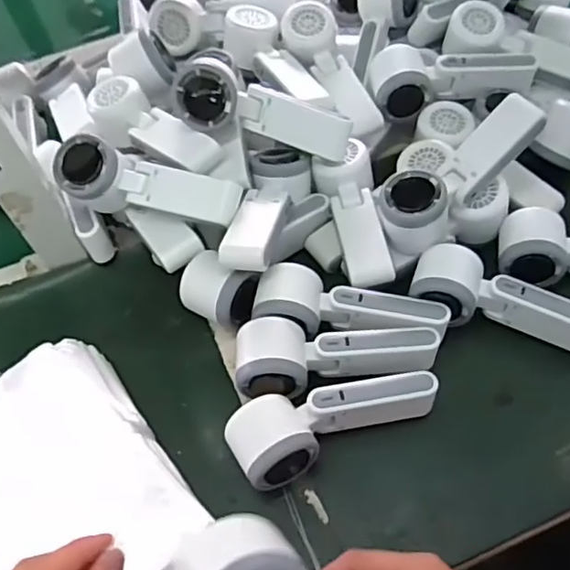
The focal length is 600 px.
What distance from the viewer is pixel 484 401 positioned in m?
0.49

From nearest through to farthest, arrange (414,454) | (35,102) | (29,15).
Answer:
(414,454) → (35,102) → (29,15)

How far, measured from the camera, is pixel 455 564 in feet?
1.37

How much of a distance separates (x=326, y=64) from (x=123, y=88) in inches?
8.10

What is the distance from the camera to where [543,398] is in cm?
47.5

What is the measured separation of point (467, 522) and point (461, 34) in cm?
48.9

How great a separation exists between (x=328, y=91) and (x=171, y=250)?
23.7 cm

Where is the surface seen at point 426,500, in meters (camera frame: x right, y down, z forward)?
(0.114, 0.172, 0.450)

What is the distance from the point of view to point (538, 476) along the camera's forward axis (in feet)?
1.46

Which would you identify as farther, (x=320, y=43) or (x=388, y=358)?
(x=320, y=43)

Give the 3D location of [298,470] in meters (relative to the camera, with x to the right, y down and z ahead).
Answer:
(0.013, 0.151, 0.465)

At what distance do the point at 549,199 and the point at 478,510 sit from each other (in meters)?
0.32

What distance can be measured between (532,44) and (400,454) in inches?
18.19

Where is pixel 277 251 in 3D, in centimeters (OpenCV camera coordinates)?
(-0.4, -2.8, 56.2)

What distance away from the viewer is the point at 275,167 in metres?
0.59

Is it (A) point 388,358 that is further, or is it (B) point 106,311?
(B) point 106,311

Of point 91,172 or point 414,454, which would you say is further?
point 91,172

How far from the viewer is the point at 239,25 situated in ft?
2.20

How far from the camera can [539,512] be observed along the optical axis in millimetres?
426

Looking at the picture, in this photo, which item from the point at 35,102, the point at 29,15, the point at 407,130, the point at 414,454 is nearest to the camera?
the point at 414,454

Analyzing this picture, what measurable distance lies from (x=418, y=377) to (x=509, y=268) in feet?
0.47

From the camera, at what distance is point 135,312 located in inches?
23.36

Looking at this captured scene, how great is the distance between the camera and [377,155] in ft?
2.15
